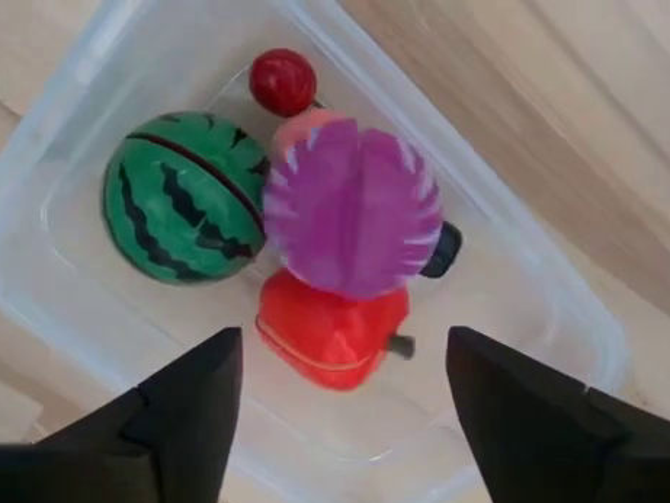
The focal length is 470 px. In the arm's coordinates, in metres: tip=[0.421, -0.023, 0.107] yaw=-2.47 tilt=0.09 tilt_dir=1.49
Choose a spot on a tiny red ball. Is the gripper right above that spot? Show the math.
Tiny red ball: at (282, 80)
Going straight down, the gripper lands at: (351, 274)
Error right in the picture ≈ -0.027 m
Error up in the picture ≈ 0.052 m
Picture right, in the arm's axes = (cos(yaw), sin(yaw)) = (cos(-2.47), sin(-2.47)) = (-0.783, -0.622)
Picture up, in the arm's axes = (-sin(yaw), cos(yaw)) = (0.622, -0.783)
Move = error right × picture right + error up × picture up = -0.027 × (-0.783, -0.622) + 0.052 × (0.622, -0.783) = (0.053, -0.024) m
Goal = tip + move = (0.421, -0.023) + (0.053, -0.024) = (0.474, -0.047) m
Distance to move = √(0.053² + (-0.024)²) = 0.058 m
Lined up (within 0.02 m)? 0.058 ≥ 0.02, so no
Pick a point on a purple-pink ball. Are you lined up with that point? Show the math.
Purple-pink ball: at (352, 207)
Going straight down, the gripper lands at: (351, 274)
Error right in the picture ≈ -0.001 m
Error up in the picture ≈ 0.021 m
Picture right, in the arm's axes = (cos(yaw), sin(yaw)) = (cos(-2.47), sin(-2.47)) = (-0.783, -0.622)
Picture up, in the arm's axes = (-sin(yaw), cos(yaw)) = (0.622, -0.783)
Move = error right × picture right + error up × picture up = -0.001 × (-0.783, -0.622) + 0.021 × (0.622, -0.783) = (0.014, -0.016) m
Goal = tip + move = (0.421, -0.023) + (0.014, -0.016) = (0.435, -0.039) m
Distance to move = √(0.014² + (-0.016)²) = 0.021 m
Lined up (within 0.02 m)? 0.021 ≥ 0.02, so no
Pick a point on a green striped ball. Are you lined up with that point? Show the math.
Green striped ball: at (180, 196)
Going straight down, the gripper lands at: (351, 274)
Error right in the picture ≈ -0.053 m
Error up in the picture ≈ 0.022 m
Picture right, in the arm's axes = (cos(yaw), sin(yaw)) = (cos(-2.47), sin(-2.47)) = (-0.783, -0.622)
Picture up, in the arm's axes = (-sin(yaw), cos(yaw)) = (0.622, -0.783)
Move = error right × picture right + error up × picture up = -0.053 × (-0.783, -0.622) + 0.022 × (0.622, -0.783) = (0.055, 0.016) m
Goal = tip + move = (0.421, -0.023) + (0.055, 0.016) = (0.476, -0.007) m
Distance to move = √(0.055² + 0.016²) = 0.057 m
Lined up (within 0.02 m)? 0.057 ≥ 0.02, so no
